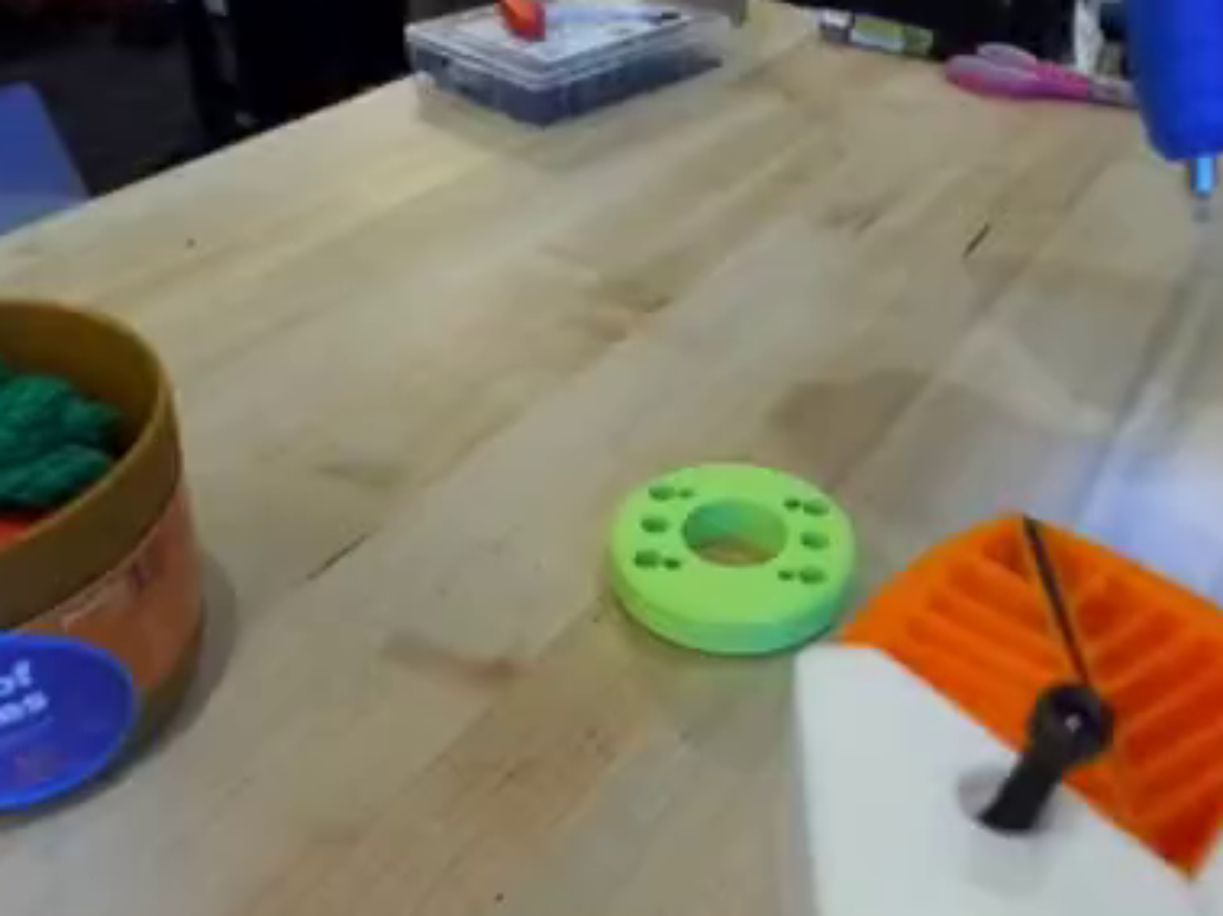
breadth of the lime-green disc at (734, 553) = 84 millimetres
